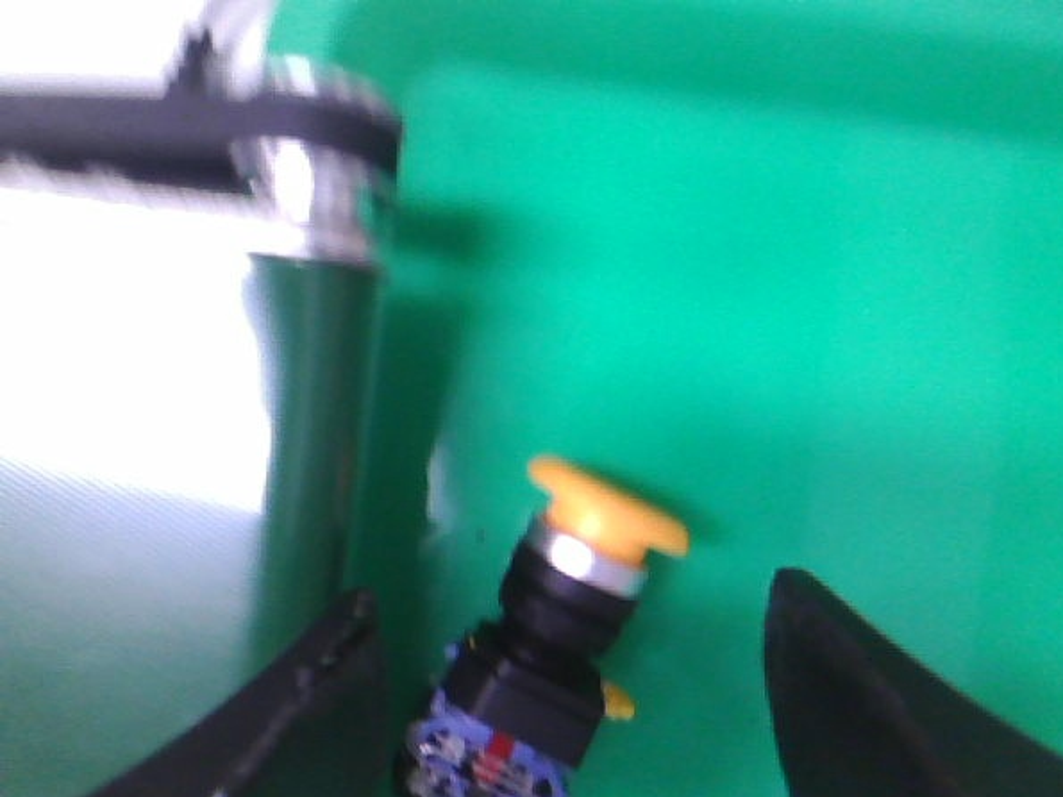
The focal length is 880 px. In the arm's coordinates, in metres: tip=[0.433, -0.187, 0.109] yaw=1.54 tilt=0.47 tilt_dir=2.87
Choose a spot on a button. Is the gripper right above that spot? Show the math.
Button: at (545, 671)
Spot straight below the gripper: (548, 593)
Gap right in the image ≈ -0.002 m
Gap up in the image ≈ -0.016 m
Image right, in the arm's axes = (cos(yaw), sin(yaw)) = (cos(1.54), sin(1.54)) = (0.031, 1.000)
Image up, in the arm's axes = (-sin(yaw), cos(yaw)) = (-1.000, 0.031)
Move = gap right × image right + gap up × image up = -0.002 × (0.031, 1.000) + (-0.016) × (-1.000, 0.031) = (0.016, -0.002) m
New position = tip + move = (0.433, -0.187) + (0.016, -0.002) = (0.449, -0.189) m
Length of the move = √(0.016² + (-0.002)²) = 0.016 m
Lined up (within 0.02 m)? 0.016 < 0.02, so yes
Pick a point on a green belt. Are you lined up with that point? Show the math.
Green belt: at (804, 268)
Spot straight below the gripper: (548, 593)
Gap right in the image ≈ 0.068 m
Gap up in the image ≈ 0.074 m
Image right, in the arm's axes = (cos(yaw), sin(yaw)) = (cos(1.54), sin(1.54)) = (0.031, 1.000)
Image up, in the arm's axes = (-sin(yaw), cos(yaw)) = (-1.000, 0.031)
Move = gap right × image right + gap up × image up = 0.068 × (0.031, 1.000) + 0.074 × (-1.000, 0.031) = (-0.072, 0.070) m
New position = tip + move = (0.433, -0.187) + (-0.072, 0.070) = (0.361, -0.117) m
Length of the move = √((-0.072)² + 0.070²) = 0.100 m
Lined up (within 0.02 m)? 0.100 ≥ 0.02, so no
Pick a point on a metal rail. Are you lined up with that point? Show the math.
Metal rail: at (318, 193)
Spot straight below the gripper: (548, 593)
Gap right in the image ≈ -0.040 m
Gap up in the image ≈ 0.070 m
Image right, in the arm's axes = (cos(yaw), sin(yaw)) = (cos(1.54), sin(1.54)) = (0.031, 1.000)
Image up, in the arm's axes = (-sin(yaw), cos(yaw)) = (-1.000, 0.031)
Move = gap right × image right + gap up × image up = -0.040 × (0.031, 1.000) + 0.070 × (-1.000, 0.031) = (-0.071, -0.038) m
New position = tip + move = (0.433, -0.187) + (-0.071, -0.038) = (0.362, -0.225) m
Length of the move = √((-0.071)² + (-0.038)²) = 0.081 m
Lined up (within 0.02 m)? 0.081 ≥ 0.02, so no
